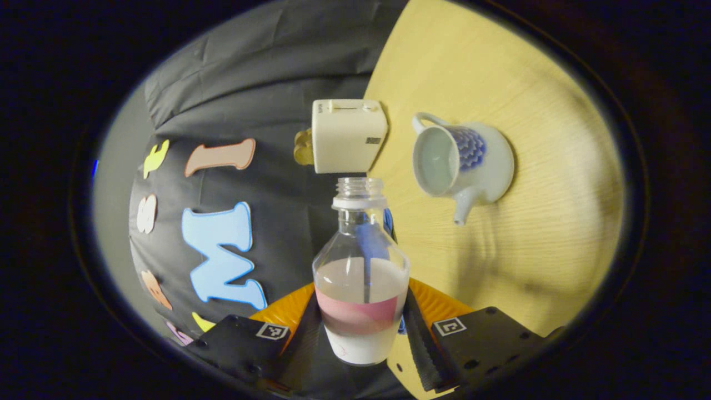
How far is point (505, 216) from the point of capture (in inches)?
4.78

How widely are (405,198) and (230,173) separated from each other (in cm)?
54.7

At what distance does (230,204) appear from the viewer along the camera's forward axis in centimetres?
45.4

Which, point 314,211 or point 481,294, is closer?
point 481,294

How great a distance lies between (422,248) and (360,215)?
0.23 m

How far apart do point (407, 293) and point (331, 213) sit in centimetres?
42.3

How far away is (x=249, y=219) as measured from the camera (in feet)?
1.50

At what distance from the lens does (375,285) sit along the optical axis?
3.47 inches

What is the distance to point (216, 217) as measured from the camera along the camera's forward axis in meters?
0.43

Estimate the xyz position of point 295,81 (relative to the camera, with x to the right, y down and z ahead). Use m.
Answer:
(-0.203, -0.475, 0.447)

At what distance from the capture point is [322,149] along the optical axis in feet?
1.22

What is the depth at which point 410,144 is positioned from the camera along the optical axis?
0.29 m

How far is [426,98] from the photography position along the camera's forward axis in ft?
0.64

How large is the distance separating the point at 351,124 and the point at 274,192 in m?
0.32

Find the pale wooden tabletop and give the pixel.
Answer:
(527,221)

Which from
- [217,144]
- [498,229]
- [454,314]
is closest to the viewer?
[454,314]

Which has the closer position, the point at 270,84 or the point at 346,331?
the point at 346,331

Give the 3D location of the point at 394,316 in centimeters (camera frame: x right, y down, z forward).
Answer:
(2.6, 8.6, 9.4)
